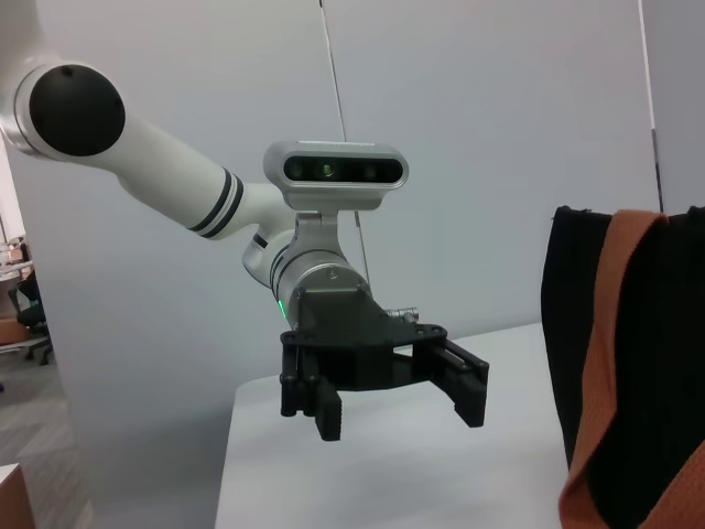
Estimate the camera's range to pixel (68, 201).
78.8 cm.
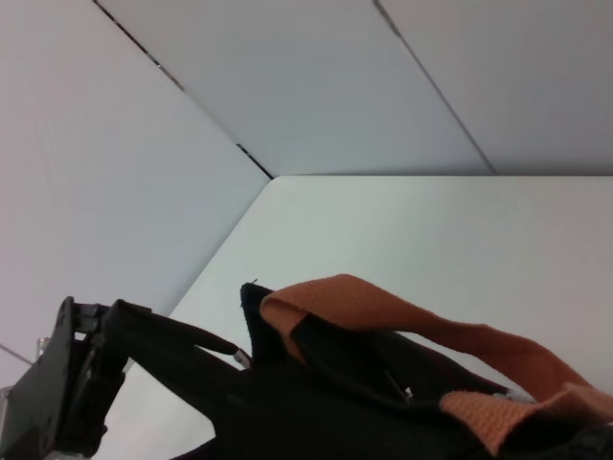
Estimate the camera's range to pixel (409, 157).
65.0 cm.
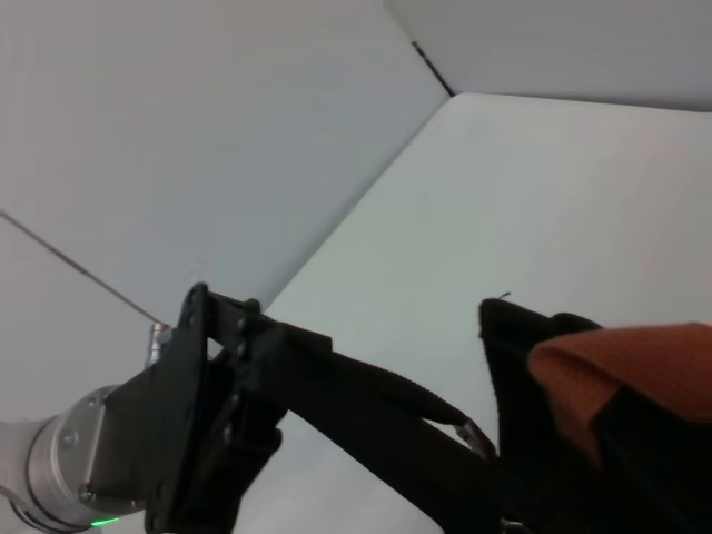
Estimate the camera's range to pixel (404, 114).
77.4 cm.
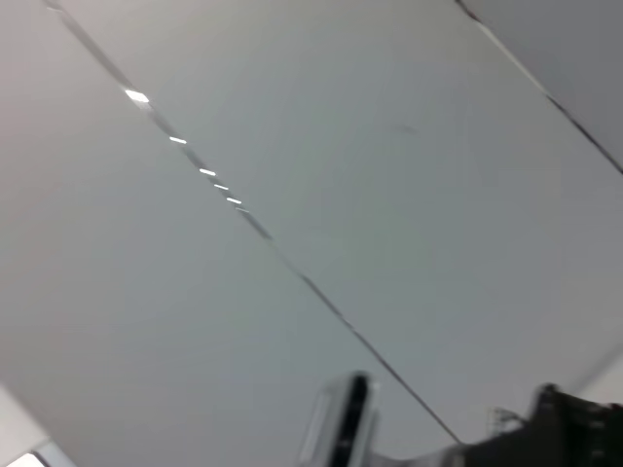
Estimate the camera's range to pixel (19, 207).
77.1 cm.
